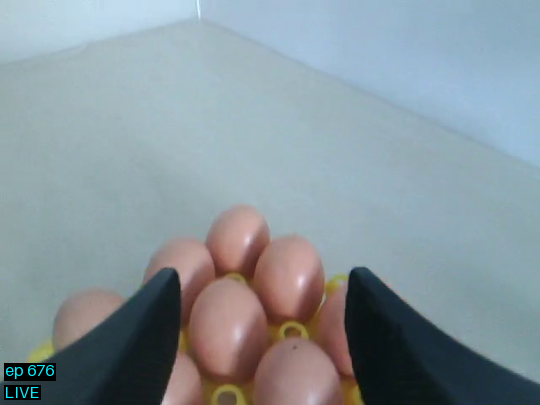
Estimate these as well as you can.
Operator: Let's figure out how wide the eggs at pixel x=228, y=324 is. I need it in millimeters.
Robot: 40 millimetres
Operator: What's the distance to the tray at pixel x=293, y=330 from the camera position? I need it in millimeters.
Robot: 226 millimetres
